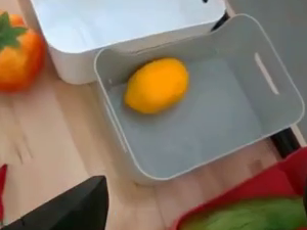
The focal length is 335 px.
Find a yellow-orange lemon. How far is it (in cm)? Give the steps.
Position in the image: (154, 85)
Edge pixels: (126, 85), (187, 85)
Apparent span = 187 − 126 = 61 px
Physical span ≈ 6.6 cm
Distance from the camera = focal length × physical span / apparent span = 335 × 6.6 / 61 = 36.2 cm
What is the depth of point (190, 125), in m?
0.400
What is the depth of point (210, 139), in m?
0.400
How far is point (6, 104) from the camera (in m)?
0.353
